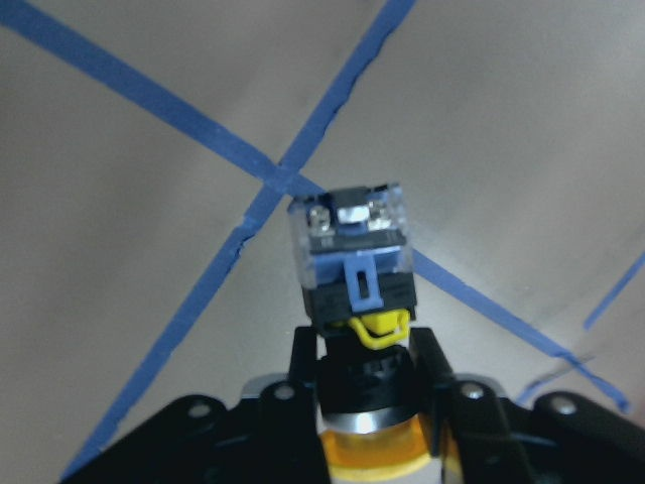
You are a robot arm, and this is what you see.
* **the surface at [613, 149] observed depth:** 0.249 m
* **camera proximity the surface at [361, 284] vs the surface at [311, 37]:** The surface at [361, 284]
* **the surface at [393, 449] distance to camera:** 0.124 m
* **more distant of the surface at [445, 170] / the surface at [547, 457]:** The surface at [445, 170]
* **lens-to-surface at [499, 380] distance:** 0.301 m
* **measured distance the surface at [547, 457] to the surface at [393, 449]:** 0.040 m
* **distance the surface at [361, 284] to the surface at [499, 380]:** 0.216 m
